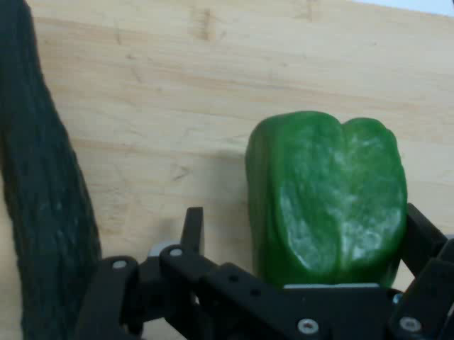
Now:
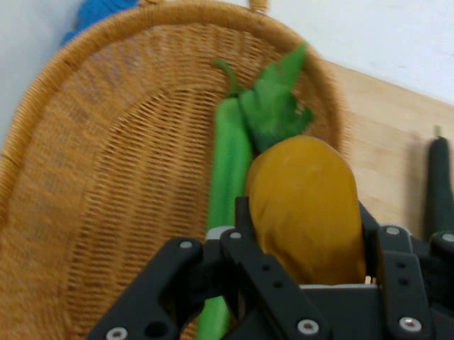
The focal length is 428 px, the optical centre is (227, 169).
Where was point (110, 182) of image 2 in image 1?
out of view
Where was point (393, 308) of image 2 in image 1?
on the gripper
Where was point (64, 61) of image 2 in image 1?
out of view
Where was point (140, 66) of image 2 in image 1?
out of view
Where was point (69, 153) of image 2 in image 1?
out of view
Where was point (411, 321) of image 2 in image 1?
on the gripper
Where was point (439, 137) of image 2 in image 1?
out of view
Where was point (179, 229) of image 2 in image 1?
out of view
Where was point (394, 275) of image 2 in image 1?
on the gripper
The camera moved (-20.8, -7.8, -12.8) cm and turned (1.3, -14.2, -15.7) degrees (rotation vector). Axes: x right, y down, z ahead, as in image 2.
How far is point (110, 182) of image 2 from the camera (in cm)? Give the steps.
Match in image 1: out of view, so can't triangulate
Depth by eye ~ 39.2 cm
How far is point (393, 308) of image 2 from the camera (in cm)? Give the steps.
Match in image 1: it moves with the camera, so can't triangulate
Depth by eye ~ 9.8 cm
